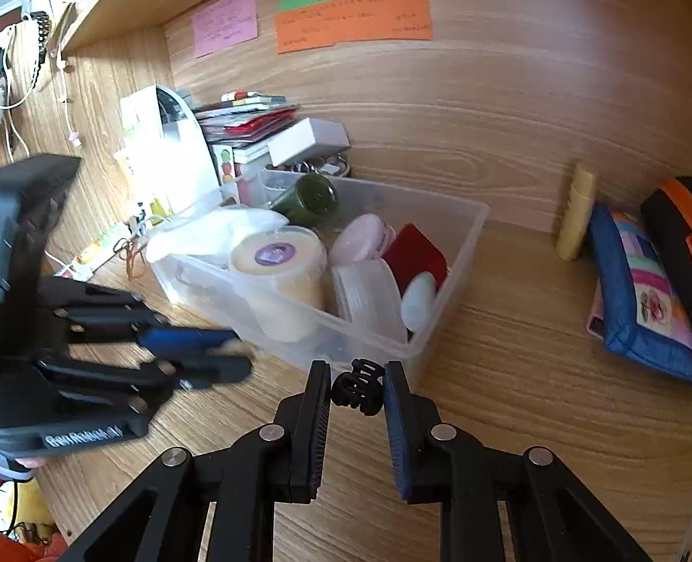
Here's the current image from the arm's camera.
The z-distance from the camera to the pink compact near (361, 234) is 24 cm.
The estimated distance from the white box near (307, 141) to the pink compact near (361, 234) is 17 cm.
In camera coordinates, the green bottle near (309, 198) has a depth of 24 cm.
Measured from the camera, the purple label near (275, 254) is 22 cm away.
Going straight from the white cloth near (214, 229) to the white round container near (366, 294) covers 13 cm.
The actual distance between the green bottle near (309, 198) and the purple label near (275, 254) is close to 5 cm.
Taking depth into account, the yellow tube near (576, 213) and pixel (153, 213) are 55 cm apart.
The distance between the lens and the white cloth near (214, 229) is 22 cm.
